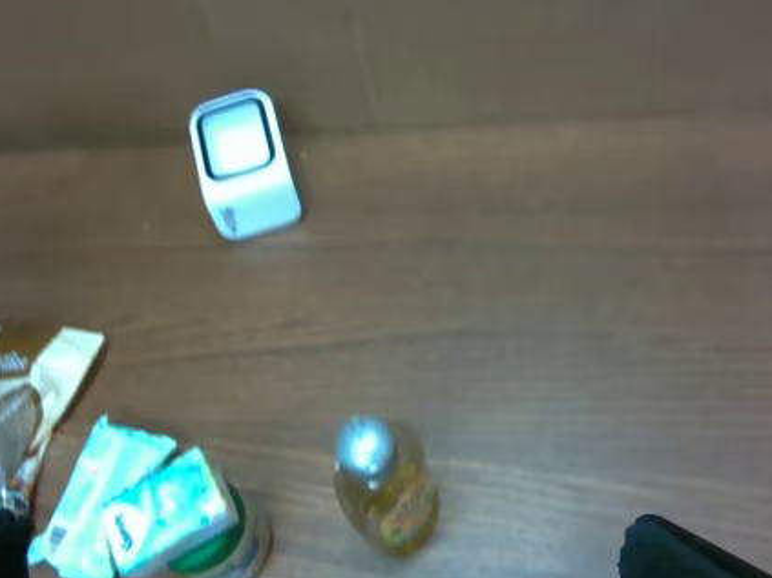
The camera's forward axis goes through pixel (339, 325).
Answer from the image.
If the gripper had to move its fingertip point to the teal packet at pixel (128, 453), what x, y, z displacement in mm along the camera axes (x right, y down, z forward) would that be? (-172, 70, 389)
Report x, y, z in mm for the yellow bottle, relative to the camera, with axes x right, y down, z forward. (27, 92, 324)
